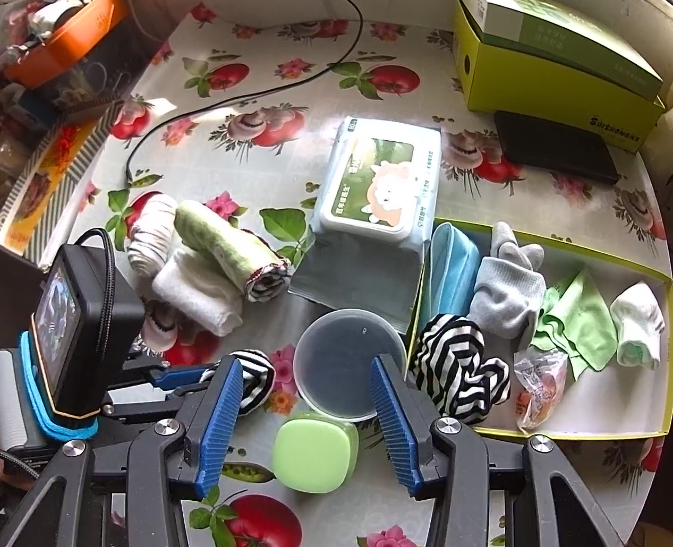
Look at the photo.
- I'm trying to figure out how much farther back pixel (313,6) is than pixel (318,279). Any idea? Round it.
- The depth gap between pixel (318,279) and the farther pixel (313,6) is 0.16 meters.
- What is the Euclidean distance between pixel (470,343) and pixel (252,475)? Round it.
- The segment joining pixel (470,343) and pixel (252,475) has a length of 0.20 meters.
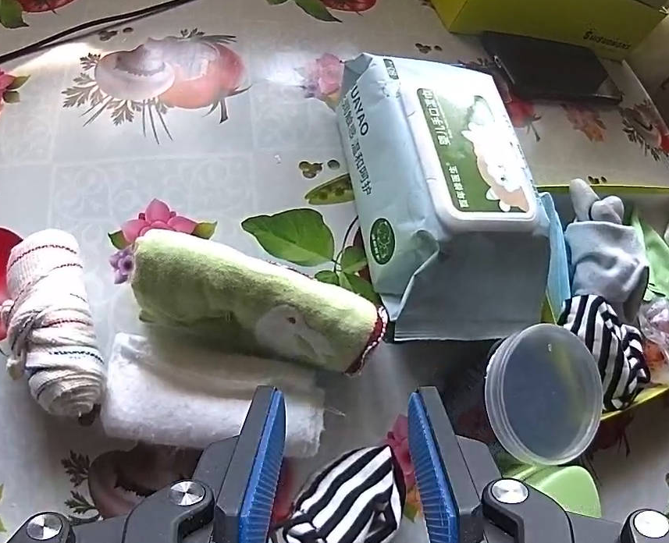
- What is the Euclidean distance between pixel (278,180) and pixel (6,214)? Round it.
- The segment joining pixel (278,180) and pixel (6,214) has a length of 0.16 meters.
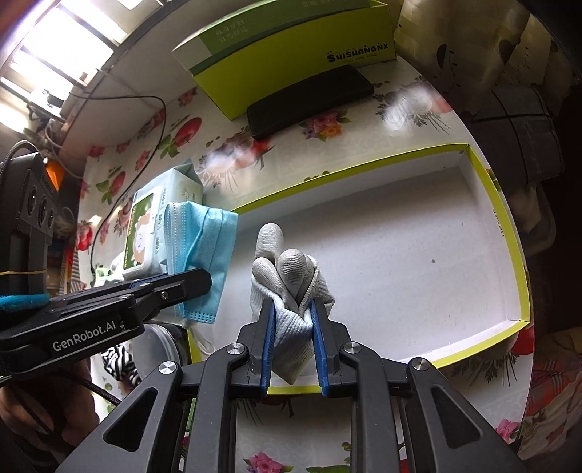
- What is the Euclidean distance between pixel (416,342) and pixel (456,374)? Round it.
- The segment joining pixel (416,342) and pixel (456,374) has a length of 0.05 meters.
